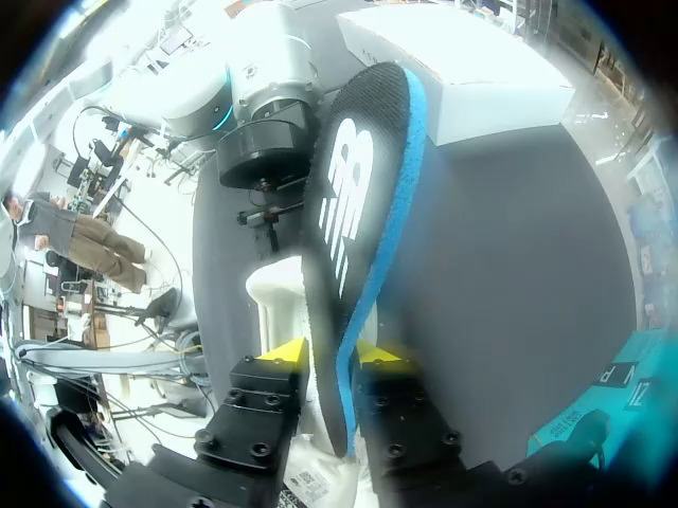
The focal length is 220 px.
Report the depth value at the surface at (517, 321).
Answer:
Close to 166 millimetres.
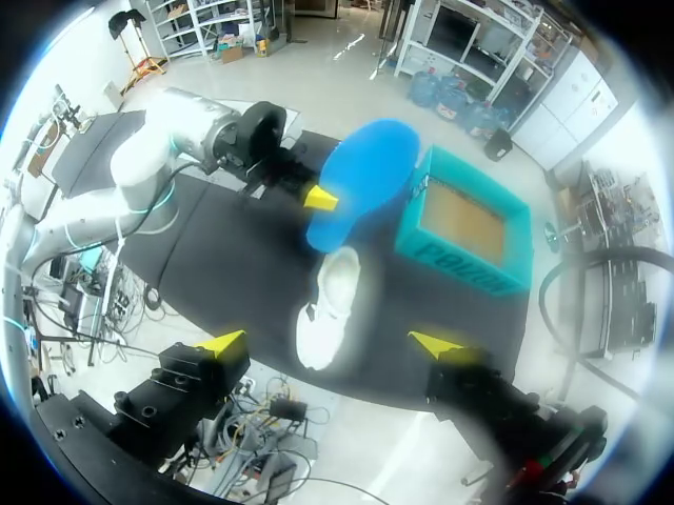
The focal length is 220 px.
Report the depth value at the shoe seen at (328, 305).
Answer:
Close to 386 millimetres.
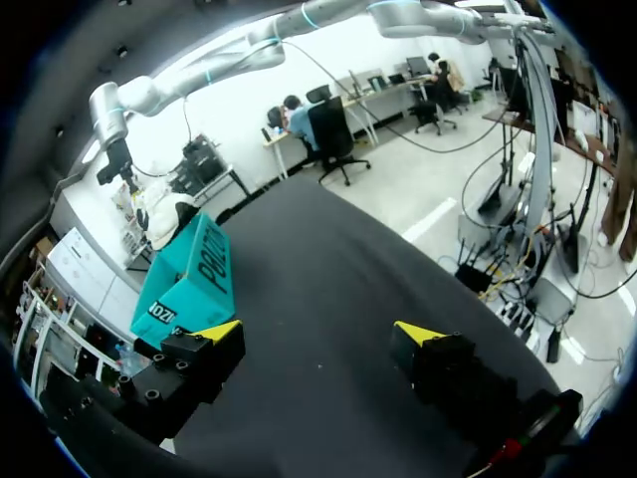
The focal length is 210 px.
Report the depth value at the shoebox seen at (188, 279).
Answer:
Close to 365 millimetres.
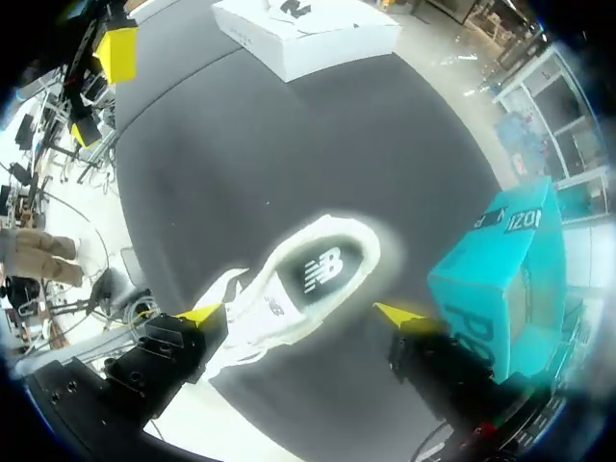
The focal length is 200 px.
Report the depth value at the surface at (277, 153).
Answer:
Close to 283 millimetres.
